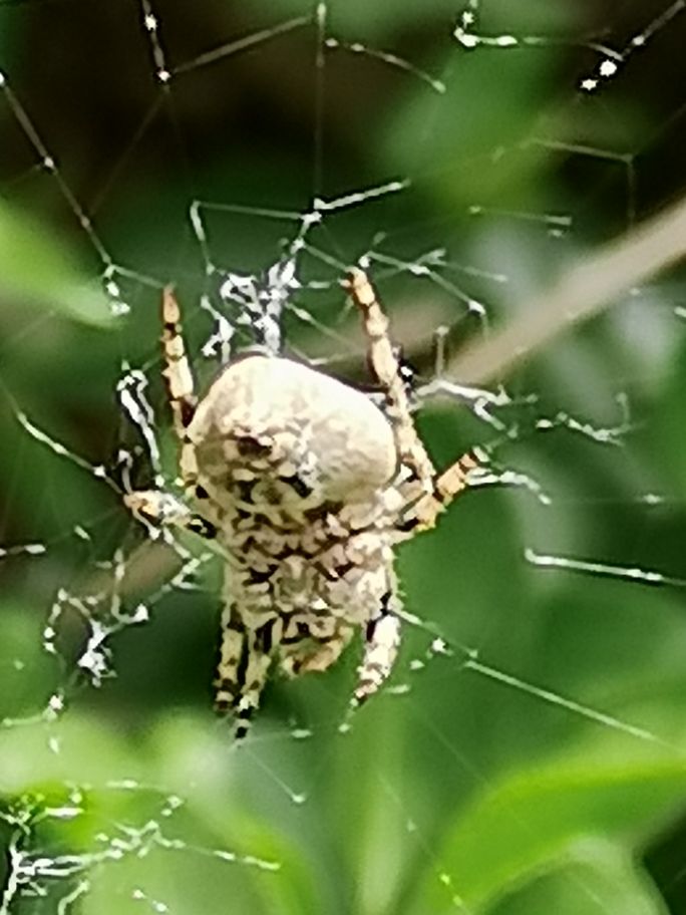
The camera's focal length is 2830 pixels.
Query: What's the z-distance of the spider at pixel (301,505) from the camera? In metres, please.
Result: ~0.103 m
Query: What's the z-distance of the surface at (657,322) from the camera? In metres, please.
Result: ~0.127 m
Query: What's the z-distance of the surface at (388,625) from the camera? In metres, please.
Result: ~0.114 m
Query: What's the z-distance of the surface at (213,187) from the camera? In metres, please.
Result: ~0.137 m
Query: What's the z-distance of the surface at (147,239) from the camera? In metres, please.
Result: ~0.134 m
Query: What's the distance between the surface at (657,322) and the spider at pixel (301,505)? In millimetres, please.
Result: ~29 mm
